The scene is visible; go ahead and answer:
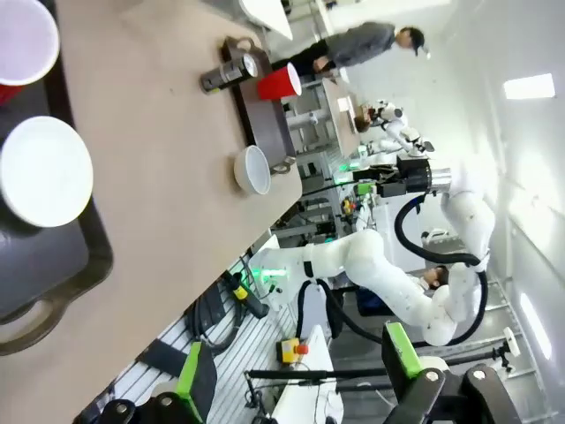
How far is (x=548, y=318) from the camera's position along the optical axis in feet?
8.25

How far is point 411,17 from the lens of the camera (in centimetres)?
341.3

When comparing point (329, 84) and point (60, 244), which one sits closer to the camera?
point (60, 244)

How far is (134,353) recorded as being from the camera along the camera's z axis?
0.37m

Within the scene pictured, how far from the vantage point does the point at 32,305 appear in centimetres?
25.2

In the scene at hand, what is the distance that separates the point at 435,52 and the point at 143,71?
4452mm

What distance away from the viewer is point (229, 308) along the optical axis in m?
0.84

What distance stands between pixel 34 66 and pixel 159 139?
29.1 centimetres

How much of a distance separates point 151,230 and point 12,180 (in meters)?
0.23

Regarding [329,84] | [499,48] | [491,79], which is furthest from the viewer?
[491,79]

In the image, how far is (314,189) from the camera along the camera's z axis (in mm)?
2671

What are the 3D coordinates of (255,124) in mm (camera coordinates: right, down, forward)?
(-72, -250, 840)

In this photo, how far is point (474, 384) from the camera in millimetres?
77

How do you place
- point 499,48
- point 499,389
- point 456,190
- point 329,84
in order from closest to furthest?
point 499,389 < point 456,190 < point 329,84 < point 499,48

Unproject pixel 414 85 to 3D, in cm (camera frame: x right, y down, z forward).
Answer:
(185.1, -184.1, 396.7)

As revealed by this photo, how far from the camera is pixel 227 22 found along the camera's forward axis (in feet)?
2.57

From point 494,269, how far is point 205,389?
489.6 cm

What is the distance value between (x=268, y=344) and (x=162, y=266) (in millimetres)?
654

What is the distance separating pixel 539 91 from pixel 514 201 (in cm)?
145.2

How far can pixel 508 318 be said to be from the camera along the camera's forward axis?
318.5 centimetres

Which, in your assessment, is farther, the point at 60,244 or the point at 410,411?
the point at 60,244

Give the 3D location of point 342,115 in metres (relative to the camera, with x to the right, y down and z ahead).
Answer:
(0.457, -0.763, 2.301)

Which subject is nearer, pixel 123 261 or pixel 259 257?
pixel 123 261
